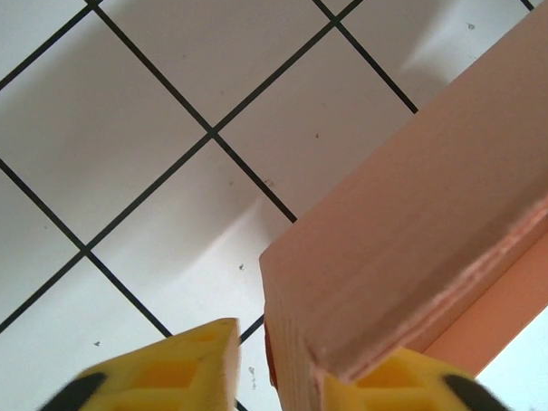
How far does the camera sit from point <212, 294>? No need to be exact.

21 cm

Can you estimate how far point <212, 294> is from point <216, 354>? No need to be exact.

14 cm

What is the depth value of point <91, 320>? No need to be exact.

20 cm

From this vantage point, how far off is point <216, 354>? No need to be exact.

7 cm

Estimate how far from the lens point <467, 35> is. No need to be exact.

22 cm

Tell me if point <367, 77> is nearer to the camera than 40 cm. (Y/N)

Y

